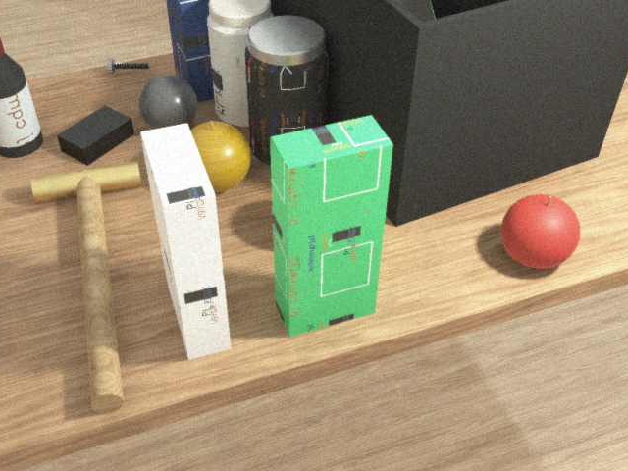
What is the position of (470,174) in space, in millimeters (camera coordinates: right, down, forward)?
(157, -62, 764)

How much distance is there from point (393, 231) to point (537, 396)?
2.701ft

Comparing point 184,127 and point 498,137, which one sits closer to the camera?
point 184,127

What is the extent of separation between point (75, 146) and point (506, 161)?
0.46m

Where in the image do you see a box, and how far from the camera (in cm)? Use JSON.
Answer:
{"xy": [188, 237], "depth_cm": 54.6}

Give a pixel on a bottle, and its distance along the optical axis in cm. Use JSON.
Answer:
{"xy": [4, 99], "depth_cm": 78.6}

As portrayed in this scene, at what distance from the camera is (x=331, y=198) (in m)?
0.56

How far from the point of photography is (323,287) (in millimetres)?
630

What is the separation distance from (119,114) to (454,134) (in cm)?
38.8

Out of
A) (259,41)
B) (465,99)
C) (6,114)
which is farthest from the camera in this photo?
(6,114)

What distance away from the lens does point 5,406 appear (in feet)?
1.98

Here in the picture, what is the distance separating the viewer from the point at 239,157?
0.76 metres

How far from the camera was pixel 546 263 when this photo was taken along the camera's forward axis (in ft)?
2.28

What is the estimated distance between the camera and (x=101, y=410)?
597 millimetres

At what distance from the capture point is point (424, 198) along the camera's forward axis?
755 millimetres

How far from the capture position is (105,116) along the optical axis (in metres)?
0.86

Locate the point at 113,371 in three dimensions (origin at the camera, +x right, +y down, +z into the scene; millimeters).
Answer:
(-162, 110, 604)

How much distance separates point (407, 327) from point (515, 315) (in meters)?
0.11

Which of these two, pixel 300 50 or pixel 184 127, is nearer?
pixel 184 127

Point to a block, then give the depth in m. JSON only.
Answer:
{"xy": [95, 134], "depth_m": 0.832}
